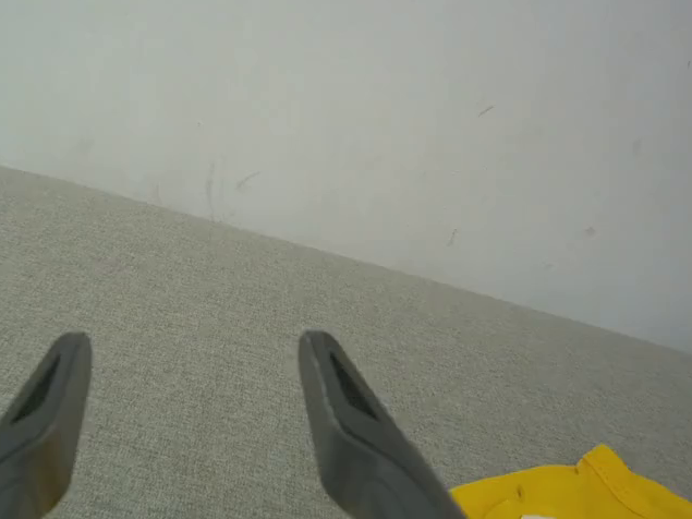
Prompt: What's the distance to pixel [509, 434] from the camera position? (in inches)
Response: 11.8 inches

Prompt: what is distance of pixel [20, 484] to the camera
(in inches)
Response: 2.5 inches

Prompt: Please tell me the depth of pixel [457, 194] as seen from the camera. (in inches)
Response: 23.3 inches

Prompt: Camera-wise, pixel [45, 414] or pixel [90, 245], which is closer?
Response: Pixel [45, 414]

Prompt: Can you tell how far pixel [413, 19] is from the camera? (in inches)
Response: 20.0 inches

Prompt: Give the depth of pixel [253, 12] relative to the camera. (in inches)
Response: 19.4 inches

